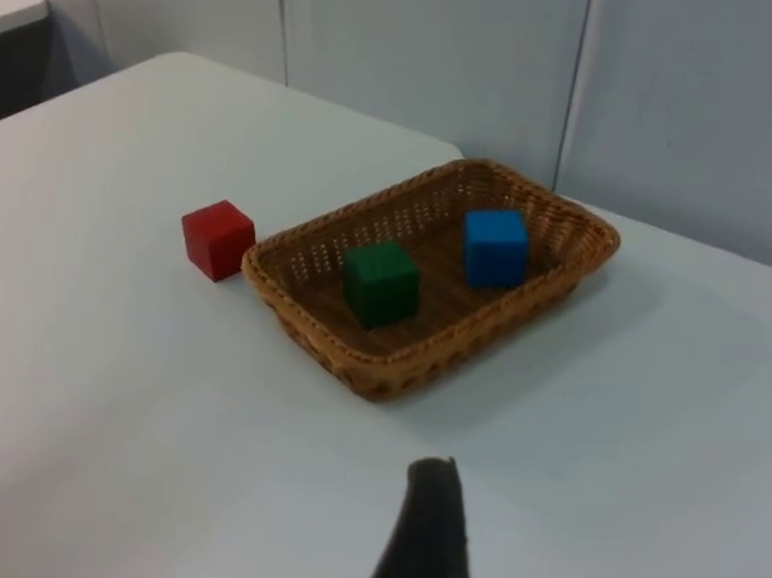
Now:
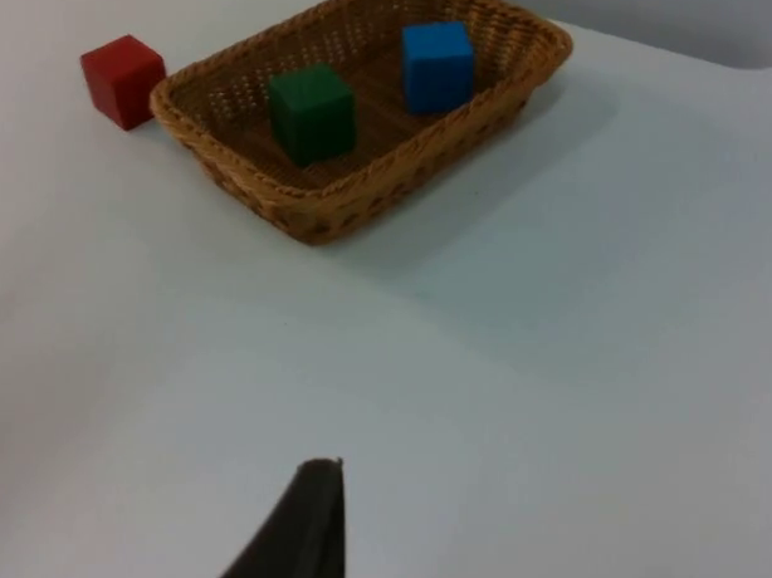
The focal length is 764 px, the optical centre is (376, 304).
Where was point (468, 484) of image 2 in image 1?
out of view
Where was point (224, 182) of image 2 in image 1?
[298, 337]
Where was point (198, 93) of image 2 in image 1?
[282, 258]
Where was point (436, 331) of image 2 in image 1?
[484, 496]
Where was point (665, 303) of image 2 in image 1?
[703, 489]
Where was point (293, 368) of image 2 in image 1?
[348, 521]
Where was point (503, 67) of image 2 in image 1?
[556, 250]
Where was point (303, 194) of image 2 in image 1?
[370, 359]
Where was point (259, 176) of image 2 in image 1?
[332, 339]
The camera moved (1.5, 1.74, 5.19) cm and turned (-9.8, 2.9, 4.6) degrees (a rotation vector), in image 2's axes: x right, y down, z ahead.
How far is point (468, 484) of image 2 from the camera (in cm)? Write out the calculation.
Same point in image 1: out of view, so can't triangulate
Depth by eye ≈ 42.2 cm
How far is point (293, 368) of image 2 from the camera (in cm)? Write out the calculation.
Same point in image 1: (348, 521)
Lens distortion: small
Corrected for the turn = (348, 521) rotated by (9.8, -2.9, -4.6) degrees = (323, 389)
Disparity in x = 323 − 293 = 30 px
Pixels from centre = 323 − 376 = -53 px
Depth = (focal length × move right − pixels from centre × move ahead) ÷ disparity = (764 × 1.5 − (-53) × 5.19) ÷ 30 = (1146 − (-275.07)) ÷ 30 = 1421.07 ÷ 30 = 47.4 cm
